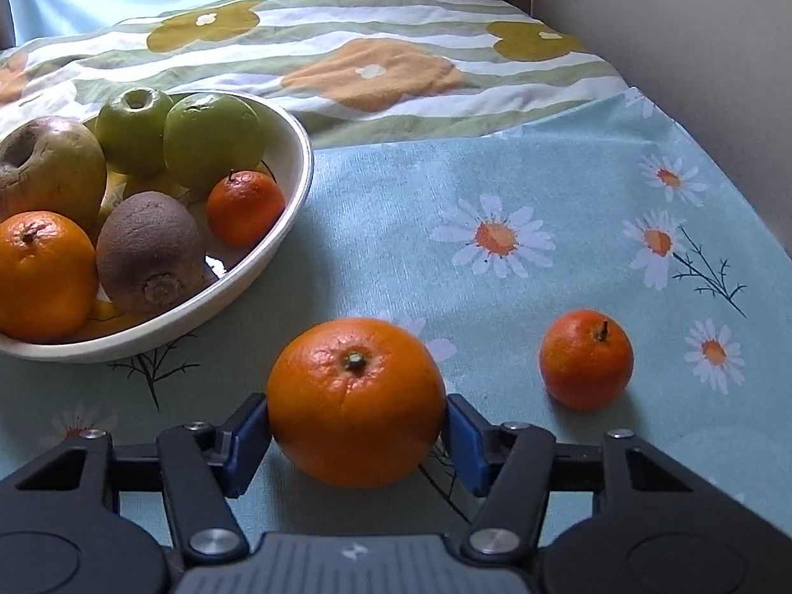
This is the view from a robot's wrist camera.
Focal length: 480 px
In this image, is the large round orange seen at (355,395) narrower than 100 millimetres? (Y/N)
Y.
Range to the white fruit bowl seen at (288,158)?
About 231 millimetres.
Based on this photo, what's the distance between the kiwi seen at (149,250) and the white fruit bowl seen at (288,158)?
About 88 millimetres.
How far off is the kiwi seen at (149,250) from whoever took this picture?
About 177 millimetres.
